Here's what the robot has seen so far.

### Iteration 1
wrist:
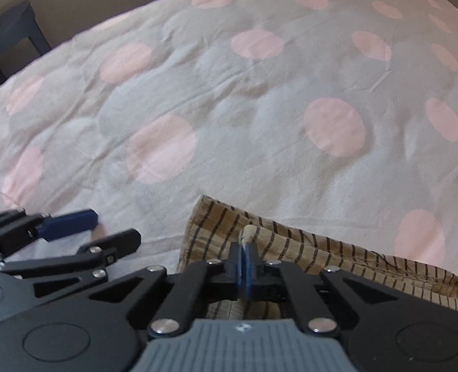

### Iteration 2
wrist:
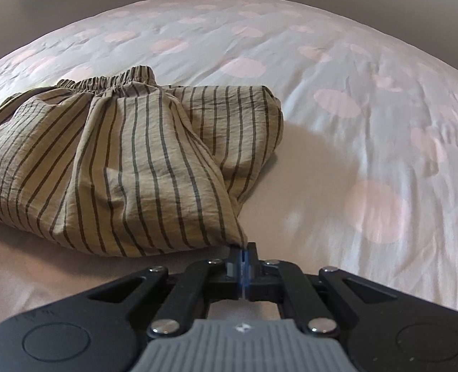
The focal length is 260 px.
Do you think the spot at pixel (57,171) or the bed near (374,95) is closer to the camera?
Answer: The spot at pixel (57,171), I think.
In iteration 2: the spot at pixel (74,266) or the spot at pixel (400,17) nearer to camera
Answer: The spot at pixel (74,266) is the nearer one.
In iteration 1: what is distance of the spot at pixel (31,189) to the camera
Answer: The spot at pixel (31,189) sits about 23.3 centimeters away.
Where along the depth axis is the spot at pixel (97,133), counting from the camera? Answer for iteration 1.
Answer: Roughly 25.8 centimeters from the viewpoint.
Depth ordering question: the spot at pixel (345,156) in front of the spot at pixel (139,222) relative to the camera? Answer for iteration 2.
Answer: No
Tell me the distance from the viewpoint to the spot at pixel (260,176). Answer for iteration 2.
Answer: 23.3 centimeters.
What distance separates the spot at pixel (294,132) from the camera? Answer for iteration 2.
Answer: The camera is 27.9 centimeters from the spot at pixel (294,132).
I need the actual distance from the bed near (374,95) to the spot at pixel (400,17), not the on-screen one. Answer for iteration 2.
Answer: approx 146.9 centimeters
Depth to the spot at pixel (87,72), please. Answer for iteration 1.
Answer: The camera is 30.0 centimeters from the spot at pixel (87,72).
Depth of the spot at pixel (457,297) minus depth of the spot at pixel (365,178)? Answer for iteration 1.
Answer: That's about -8.2 centimeters.
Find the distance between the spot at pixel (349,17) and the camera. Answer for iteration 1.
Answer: 35.2 centimeters, roughly.
